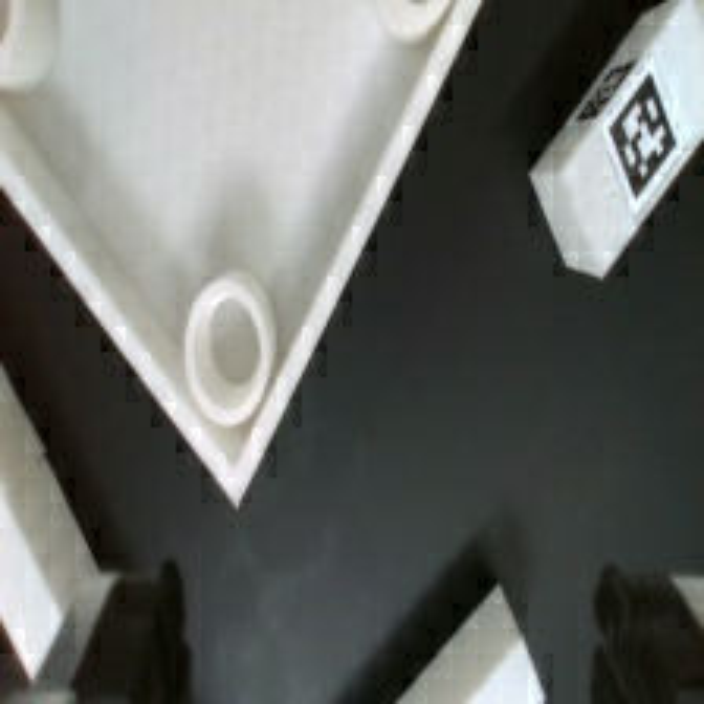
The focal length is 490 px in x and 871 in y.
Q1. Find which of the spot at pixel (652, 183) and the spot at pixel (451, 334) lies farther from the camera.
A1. The spot at pixel (451, 334).

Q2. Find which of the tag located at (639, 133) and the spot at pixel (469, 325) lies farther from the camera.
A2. The spot at pixel (469, 325).

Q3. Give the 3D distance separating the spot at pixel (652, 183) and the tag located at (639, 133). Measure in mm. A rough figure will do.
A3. 12 millimetres.

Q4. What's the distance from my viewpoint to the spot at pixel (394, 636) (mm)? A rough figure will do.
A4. 242 millimetres.

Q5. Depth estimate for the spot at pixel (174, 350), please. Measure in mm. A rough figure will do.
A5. 215 millimetres.

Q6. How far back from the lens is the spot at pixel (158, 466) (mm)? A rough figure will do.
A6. 225 millimetres.

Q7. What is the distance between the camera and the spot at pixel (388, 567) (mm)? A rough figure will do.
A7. 238 millimetres.

